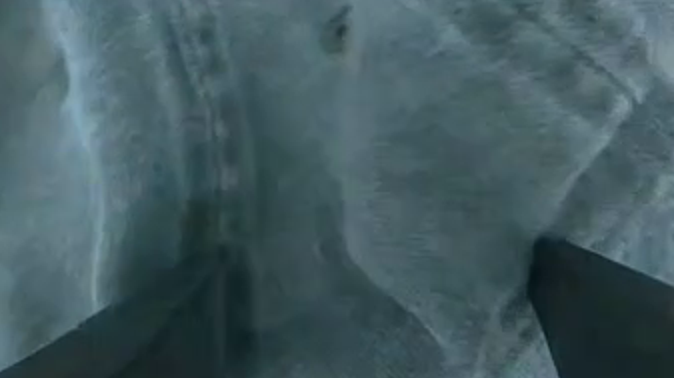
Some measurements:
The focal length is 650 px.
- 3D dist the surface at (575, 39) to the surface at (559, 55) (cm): 0.3
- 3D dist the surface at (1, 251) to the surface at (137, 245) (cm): 3.0
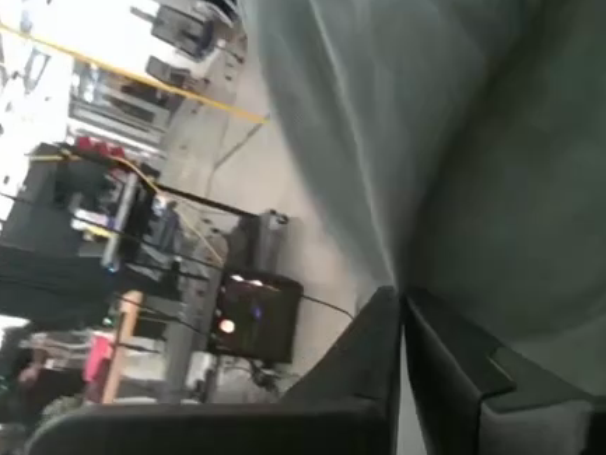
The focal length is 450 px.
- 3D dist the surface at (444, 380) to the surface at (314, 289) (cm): 250.6
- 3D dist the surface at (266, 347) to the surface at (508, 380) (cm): 254.8
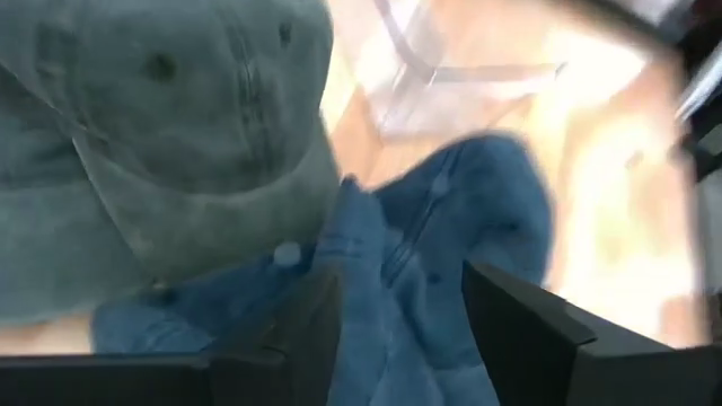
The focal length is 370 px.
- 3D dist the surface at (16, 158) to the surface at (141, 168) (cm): 7.0
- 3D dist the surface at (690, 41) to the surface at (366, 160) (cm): 59.5
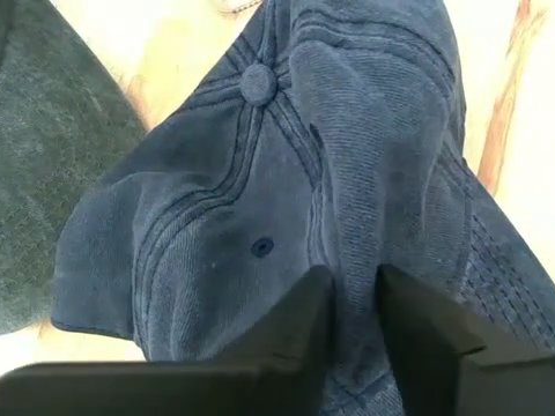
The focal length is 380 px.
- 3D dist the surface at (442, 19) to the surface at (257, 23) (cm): 7.6
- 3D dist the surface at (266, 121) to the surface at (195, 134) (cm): 3.1
